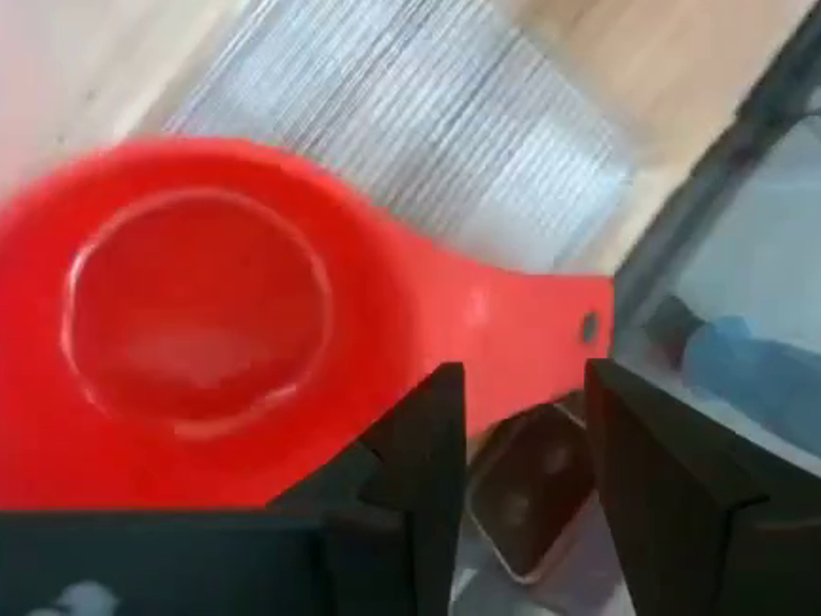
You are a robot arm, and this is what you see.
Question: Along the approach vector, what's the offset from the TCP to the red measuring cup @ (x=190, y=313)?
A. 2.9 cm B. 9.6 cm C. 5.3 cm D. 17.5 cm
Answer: C.

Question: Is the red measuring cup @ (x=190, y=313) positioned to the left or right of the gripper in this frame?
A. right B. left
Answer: B.

